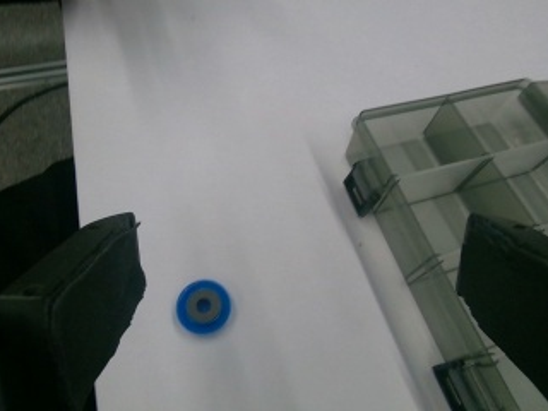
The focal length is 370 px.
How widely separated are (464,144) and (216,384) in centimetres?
20.3

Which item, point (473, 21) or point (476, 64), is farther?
point (473, 21)

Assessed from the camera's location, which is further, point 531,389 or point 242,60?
point 242,60

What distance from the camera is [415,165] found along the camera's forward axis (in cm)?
26.1

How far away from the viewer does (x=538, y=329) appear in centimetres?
7.1

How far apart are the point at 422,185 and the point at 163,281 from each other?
0.530ft

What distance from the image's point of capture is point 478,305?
8.8 centimetres

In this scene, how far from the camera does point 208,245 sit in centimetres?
22.1

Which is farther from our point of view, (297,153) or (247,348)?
(297,153)

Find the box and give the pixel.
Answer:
[451,172]

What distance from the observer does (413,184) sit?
218 millimetres

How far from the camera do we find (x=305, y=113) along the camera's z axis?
0.909 feet

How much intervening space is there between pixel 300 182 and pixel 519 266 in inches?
7.03

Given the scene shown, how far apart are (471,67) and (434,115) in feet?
0.349

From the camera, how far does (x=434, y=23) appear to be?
34.2cm

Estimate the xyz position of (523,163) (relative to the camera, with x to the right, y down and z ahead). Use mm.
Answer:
(163, -28, 246)

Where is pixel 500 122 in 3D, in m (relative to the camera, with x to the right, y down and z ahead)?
(0.171, -0.063, 0.284)

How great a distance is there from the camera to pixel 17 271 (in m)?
0.247

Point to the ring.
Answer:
(204, 305)
